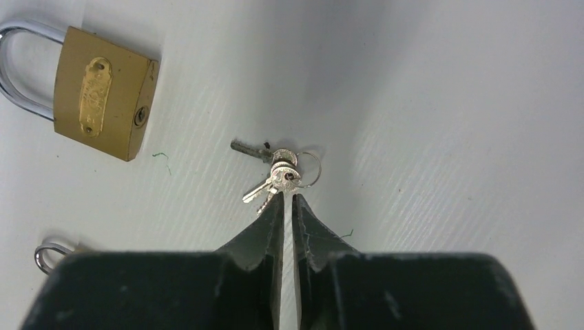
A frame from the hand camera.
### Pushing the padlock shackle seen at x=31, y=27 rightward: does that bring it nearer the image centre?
yes

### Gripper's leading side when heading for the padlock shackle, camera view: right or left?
left

